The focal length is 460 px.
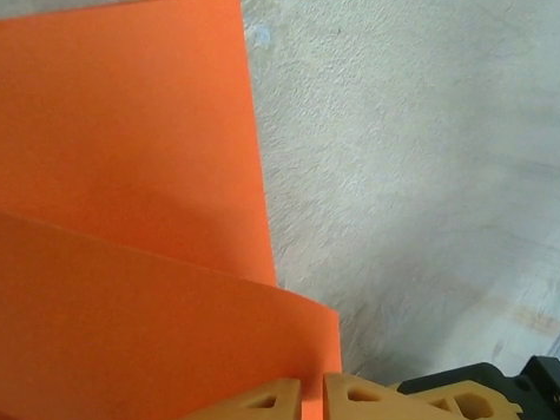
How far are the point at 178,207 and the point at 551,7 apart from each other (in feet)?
0.69

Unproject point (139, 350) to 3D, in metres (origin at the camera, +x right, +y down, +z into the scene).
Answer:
(-0.020, 0.020, 0.066)

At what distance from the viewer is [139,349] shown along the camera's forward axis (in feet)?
0.22

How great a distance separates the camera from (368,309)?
6.06 inches

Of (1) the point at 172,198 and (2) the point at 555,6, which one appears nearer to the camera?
(1) the point at 172,198

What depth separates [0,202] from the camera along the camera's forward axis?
0.205 ft

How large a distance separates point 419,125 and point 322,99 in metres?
0.05

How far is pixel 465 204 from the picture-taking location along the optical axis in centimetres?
19.3

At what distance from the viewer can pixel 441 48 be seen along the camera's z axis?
143 mm

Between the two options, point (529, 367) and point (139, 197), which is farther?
point (529, 367)

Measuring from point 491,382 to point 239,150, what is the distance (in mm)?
125

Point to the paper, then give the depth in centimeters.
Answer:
[110, 301], 6.4 centimeters

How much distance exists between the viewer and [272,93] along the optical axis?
9.6cm

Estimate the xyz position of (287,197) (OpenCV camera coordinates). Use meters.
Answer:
(0.002, -0.003, 0.108)

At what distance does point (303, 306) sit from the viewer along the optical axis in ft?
0.26

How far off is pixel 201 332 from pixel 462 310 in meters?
0.20

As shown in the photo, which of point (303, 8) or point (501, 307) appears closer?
point (303, 8)

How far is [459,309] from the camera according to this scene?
22.7cm
